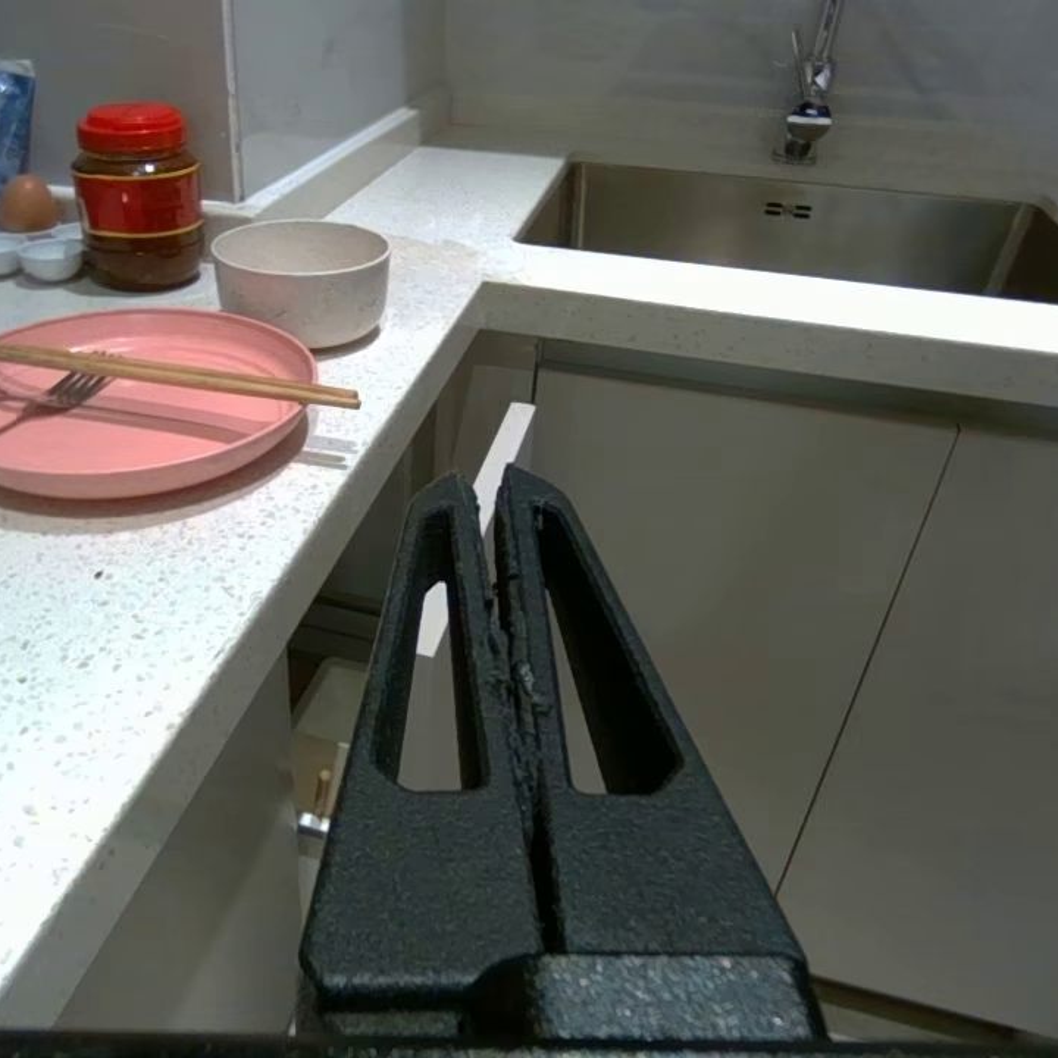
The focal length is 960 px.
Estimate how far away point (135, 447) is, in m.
0.475
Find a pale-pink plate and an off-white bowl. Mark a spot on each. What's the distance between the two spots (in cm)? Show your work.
Pale-pink plate: at (153, 438), depth ≈ 48.4 cm
Off-white bowl: at (310, 288), depth ≈ 56.6 cm
Offset across the image ≈ 12.2 cm
Depth offset = 56.6 - 48.4 = 8.2 cm
Total distance = √(offset across the image² + depth offset²) = √(12.2² + 8.2²) = 14.7 cm
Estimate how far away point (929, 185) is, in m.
1.055
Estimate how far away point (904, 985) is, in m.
1.077
